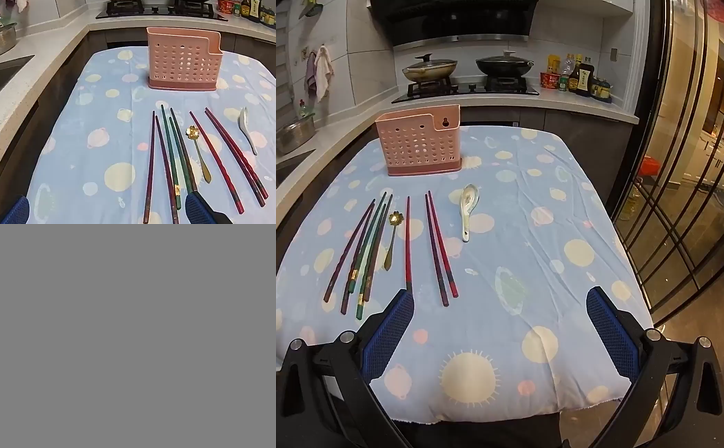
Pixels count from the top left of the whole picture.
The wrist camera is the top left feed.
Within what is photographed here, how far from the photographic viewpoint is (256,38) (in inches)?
34.93

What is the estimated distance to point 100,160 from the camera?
31.8 centimetres

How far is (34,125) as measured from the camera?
430 millimetres

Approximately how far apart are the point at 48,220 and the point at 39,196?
0.153ft

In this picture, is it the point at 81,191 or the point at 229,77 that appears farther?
the point at 229,77

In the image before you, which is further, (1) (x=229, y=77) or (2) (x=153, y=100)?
(1) (x=229, y=77)

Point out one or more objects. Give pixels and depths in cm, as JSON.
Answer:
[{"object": "pink holder", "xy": [183, 60], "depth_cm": 43.0}]

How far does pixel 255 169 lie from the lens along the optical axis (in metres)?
0.297

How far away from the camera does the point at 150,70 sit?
1.519 feet

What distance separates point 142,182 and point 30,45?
2.458ft

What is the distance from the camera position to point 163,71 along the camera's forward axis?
0.454 meters

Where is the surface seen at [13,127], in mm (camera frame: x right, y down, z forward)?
(-256, 26, 336)

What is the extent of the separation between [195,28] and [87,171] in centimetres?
88.9

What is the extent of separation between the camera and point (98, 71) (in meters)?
0.564

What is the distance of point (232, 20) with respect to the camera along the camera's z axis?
3.271ft

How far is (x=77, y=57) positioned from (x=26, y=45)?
0.850ft

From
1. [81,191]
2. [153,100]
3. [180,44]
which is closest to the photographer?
[81,191]

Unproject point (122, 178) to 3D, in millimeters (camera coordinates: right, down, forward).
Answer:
(-24, 104, 291)
